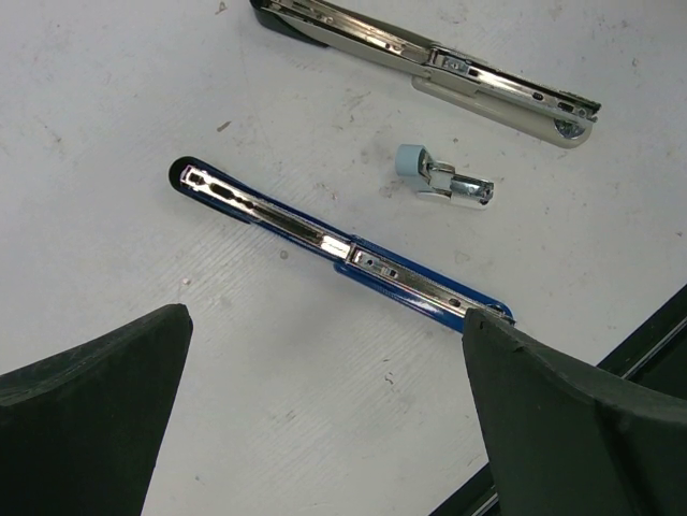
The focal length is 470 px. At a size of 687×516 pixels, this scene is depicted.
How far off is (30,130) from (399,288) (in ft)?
0.997

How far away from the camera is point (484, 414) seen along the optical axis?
127 mm

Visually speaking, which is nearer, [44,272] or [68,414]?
[68,414]

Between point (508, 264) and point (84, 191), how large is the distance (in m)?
0.340

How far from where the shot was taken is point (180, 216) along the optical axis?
358 mm

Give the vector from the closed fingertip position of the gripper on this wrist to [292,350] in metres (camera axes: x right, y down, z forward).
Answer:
(-0.034, 0.055, 0.217)

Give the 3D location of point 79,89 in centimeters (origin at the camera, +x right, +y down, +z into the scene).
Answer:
(-20.1, -12.8, 35.1)

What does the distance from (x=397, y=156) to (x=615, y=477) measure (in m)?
0.263

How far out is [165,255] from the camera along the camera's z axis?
0.357 metres

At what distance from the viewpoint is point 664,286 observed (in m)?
0.397

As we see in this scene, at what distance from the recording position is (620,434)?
65 millimetres

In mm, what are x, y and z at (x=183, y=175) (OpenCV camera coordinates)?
(-116, -59, 334)

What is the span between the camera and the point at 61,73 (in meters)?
0.350

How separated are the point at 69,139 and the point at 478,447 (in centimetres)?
40.5

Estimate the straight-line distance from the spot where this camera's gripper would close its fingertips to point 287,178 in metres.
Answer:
0.235

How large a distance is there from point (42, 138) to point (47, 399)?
0.344 metres

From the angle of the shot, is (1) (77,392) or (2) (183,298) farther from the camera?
(2) (183,298)

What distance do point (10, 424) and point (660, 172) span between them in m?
0.471

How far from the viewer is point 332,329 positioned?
369 millimetres

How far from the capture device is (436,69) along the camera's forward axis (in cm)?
35.5

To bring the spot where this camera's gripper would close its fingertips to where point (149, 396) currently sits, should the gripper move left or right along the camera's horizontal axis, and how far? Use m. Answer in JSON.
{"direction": "left", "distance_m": 0.044}

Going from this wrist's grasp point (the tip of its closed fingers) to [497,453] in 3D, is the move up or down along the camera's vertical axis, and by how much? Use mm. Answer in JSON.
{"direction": "down", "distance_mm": 31}

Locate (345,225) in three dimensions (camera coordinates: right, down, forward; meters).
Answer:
(0.001, -0.026, 0.371)

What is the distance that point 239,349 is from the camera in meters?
0.362
